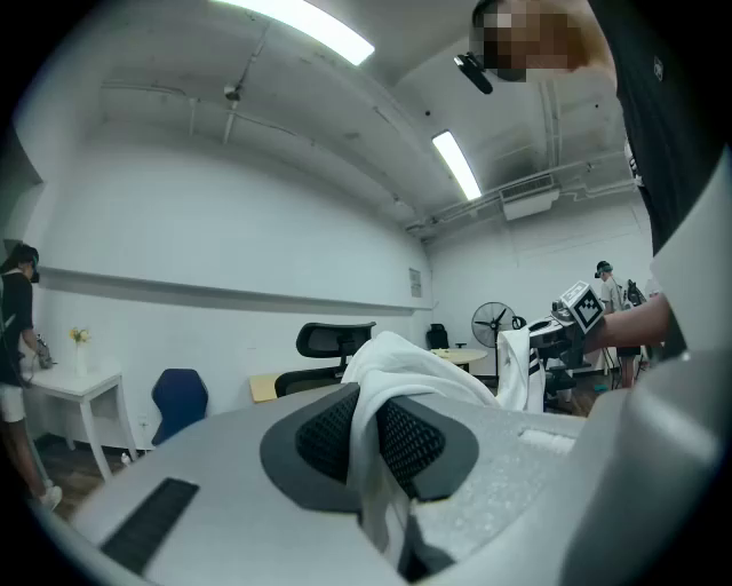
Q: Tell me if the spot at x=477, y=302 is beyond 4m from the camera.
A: No.
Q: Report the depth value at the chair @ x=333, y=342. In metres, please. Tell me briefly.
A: 0.67m.
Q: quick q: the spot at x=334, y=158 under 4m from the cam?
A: Yes.
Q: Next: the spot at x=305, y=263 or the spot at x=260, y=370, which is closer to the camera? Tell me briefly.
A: Looks like the spot at x=260, y=370.
